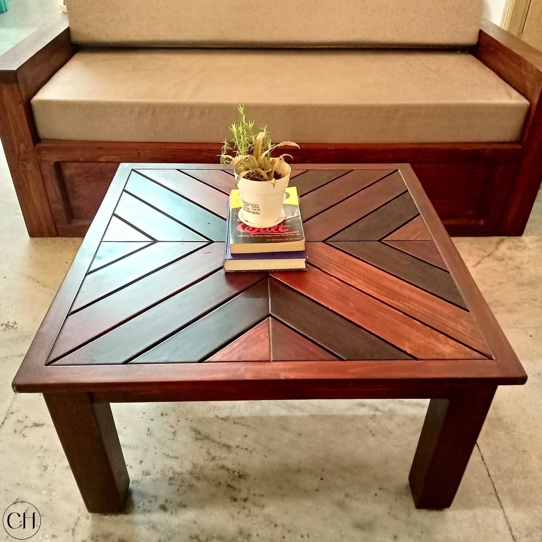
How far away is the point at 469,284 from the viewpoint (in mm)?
1020

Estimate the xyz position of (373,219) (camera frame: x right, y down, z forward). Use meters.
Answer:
(0.25, -0.12, 1.21)

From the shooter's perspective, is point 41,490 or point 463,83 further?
point 463,83

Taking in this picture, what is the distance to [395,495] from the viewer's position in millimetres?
1111

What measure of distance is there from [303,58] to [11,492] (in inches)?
71.0

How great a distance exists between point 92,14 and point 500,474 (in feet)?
6.88

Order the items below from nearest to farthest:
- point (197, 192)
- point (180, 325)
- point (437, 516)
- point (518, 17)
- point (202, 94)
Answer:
point (180, 325) < point (437, 516) < point (197, 192) < point (202, 94) < point (518, 17)

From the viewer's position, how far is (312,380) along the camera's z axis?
82 centimetres

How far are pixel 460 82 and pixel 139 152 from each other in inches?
46.9

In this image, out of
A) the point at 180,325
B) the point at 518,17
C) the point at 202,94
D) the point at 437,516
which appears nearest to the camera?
the point at 180,325

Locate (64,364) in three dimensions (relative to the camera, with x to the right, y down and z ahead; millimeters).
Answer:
(-342, 155, 839)

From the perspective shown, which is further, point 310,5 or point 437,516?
point 310,5

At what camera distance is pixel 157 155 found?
177cm

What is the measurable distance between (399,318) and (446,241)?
0.99 feet

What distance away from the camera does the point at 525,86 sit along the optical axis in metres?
1.75

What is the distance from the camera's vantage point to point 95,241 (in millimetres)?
1120

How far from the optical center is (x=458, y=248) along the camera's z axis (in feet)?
6.28

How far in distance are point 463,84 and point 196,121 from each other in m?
0.98

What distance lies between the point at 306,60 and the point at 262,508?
168 cm

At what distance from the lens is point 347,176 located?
4.58 feet

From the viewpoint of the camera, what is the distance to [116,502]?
105 cm

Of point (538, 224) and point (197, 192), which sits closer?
point (197, 192)

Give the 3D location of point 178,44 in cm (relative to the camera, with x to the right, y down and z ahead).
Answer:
(-38, -93, 209)
